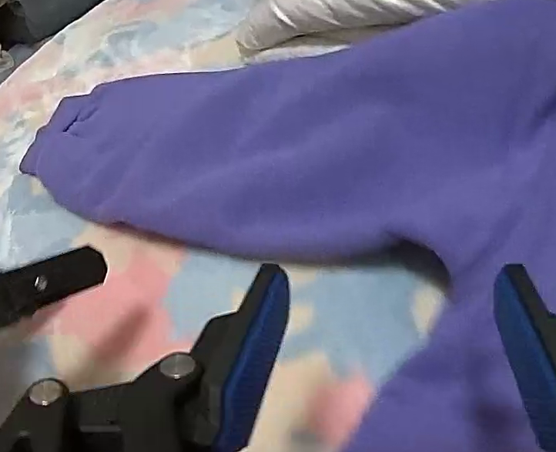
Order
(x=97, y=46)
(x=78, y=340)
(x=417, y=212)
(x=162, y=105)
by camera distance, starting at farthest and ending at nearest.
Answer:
(x=97, y=46) → (x=162, y=105) → (x=78, y=340) → (x=417, y=212)

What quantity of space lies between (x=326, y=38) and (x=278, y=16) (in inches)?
1.72

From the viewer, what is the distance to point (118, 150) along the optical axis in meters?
0.33

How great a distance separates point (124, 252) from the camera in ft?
0.93

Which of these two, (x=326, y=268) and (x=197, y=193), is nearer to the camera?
(x=326, y=268)

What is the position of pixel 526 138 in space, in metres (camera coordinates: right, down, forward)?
(0.139, -0.047, 0.235)

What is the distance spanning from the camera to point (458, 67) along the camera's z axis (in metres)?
0.24

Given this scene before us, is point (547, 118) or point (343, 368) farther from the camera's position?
point (547, 118)

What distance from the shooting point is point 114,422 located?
7.7cm

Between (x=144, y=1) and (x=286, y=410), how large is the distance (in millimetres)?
535

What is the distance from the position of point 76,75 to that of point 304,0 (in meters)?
0.28

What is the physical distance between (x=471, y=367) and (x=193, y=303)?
0.466 ft

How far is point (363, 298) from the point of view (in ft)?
0.73

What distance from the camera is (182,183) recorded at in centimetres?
28.2

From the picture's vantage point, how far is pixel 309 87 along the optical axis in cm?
29.0

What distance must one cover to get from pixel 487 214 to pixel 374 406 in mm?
103

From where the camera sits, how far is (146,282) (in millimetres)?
264

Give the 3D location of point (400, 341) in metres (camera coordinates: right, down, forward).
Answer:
(0.053, 0.053, 0.205)

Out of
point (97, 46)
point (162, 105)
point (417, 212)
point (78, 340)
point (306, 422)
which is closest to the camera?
point (306, 422)

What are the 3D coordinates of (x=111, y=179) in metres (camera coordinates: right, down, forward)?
(-0.116, -0.028, 0.311)

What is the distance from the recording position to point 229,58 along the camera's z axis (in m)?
0.40

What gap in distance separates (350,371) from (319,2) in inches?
10.04

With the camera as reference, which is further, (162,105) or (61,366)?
(162,105)
